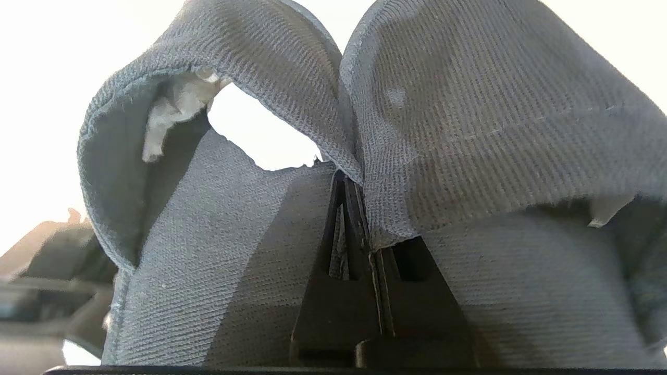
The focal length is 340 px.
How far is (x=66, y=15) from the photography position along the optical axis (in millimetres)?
426

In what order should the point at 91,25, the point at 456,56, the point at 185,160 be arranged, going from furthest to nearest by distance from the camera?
the point at 91,25 > the point at 185,160 > the point at 456,56

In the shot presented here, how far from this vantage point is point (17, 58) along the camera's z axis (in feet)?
1.44

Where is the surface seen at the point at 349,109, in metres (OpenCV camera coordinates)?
(0.005, -0.028, 0.121)

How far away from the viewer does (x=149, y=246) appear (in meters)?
0.13

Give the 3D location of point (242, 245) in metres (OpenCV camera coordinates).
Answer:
(-0.032, 0.020, 0.117)

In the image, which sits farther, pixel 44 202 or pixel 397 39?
pixel 44 202

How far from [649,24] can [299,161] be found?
552 millimetres

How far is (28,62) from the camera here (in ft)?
1.45

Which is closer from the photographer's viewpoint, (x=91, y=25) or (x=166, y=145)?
(x=166, y=145)

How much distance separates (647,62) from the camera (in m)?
0.44

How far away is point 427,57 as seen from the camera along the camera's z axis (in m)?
0.12

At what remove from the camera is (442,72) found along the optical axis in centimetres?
11.5

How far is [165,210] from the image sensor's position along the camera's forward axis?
0.13 metres

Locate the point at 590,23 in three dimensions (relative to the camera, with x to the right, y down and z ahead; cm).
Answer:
(33.1, -21.3, 42.9)

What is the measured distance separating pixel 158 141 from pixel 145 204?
2.6 cm

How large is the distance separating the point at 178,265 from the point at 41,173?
0.53 m

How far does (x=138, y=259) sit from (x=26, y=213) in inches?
21.52

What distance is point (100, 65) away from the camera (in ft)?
1.46

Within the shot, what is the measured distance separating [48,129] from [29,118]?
0.088ft

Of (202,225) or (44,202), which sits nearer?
(202,225)

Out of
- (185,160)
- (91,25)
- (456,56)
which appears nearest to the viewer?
(456,56)

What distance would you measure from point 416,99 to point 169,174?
0.10 metres
